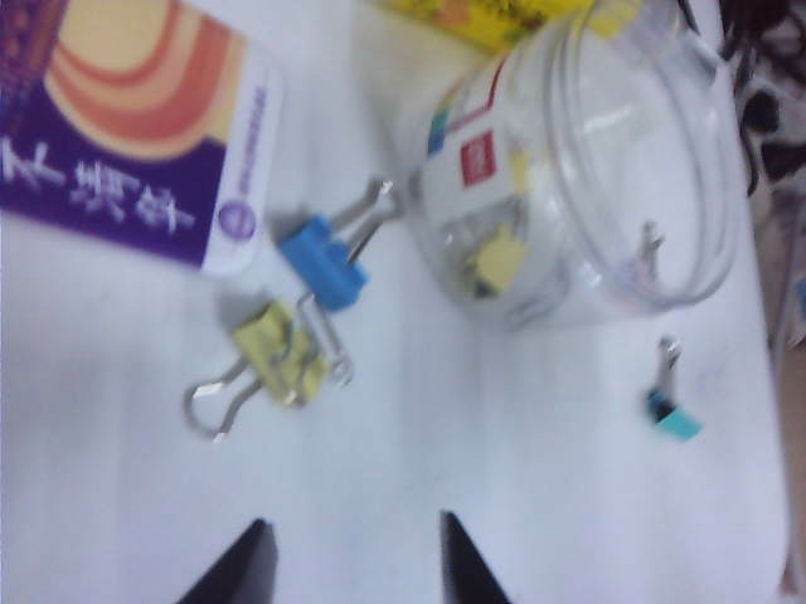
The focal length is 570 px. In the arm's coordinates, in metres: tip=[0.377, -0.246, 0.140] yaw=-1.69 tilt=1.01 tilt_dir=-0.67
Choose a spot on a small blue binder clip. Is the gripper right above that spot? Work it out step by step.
Small blue binder clip: pixel (323, 258)
Spot straight below the gripper: (212, 513)
Offset right in the image ~ 0.017 m
Offset up in the image ~ 0.068 m
Image right, in the arm's axes = (cos(yaw), sin(yaw)) = (cos(-1.69), sin(-1.69)) = (-0.119, -0.993)
Image up, in the arm's axes = (-sin(yaw), cos(yaw)) = (0.993, -0.119)
Move = offset right * image right + offset up * image up = 0.017 * (-0.119, -0.993) + 0.068 * (0.993, -0.119) = (0.066, -0.025) m
Target = tip + move = (0.377, -0.246) + (0.066, -0.025) = (0.443, -0.271) m
Distance to move = sqrt(0.066**2 + (-0.025)**2) = 0.071 m
Lined up (within 0.02 m)? 0.071 >= 0.02, so no
